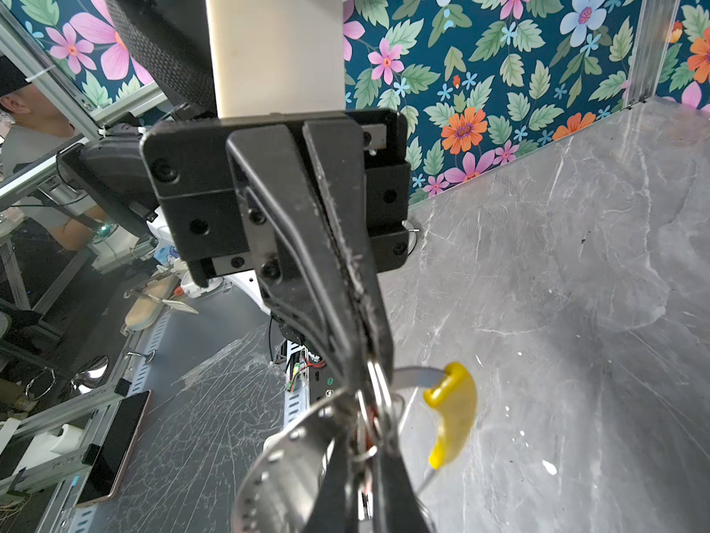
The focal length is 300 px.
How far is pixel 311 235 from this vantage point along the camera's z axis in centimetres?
7.5

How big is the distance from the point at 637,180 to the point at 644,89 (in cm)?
30.4

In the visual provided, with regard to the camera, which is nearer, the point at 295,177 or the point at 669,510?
the point at 295,177

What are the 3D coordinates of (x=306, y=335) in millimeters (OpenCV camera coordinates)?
(-15, 20, 96)

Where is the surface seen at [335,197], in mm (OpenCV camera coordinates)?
(-5, -18, 83)

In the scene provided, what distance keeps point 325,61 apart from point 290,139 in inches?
1.38

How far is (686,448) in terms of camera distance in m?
0.280

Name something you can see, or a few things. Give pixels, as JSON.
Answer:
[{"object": "keyring", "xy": [285, 447]}]

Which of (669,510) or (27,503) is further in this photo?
(27,503)

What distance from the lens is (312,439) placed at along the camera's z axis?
0.270ft

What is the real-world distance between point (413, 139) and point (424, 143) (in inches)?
1.12

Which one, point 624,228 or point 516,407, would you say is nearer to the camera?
point 516,407

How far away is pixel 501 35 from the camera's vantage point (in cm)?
54.6

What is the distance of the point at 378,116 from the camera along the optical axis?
0.129 metres

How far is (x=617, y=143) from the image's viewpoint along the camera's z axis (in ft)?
1.791

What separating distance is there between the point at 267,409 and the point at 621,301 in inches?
20.54

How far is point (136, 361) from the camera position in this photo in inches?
27.37

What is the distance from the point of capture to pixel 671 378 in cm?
31.3
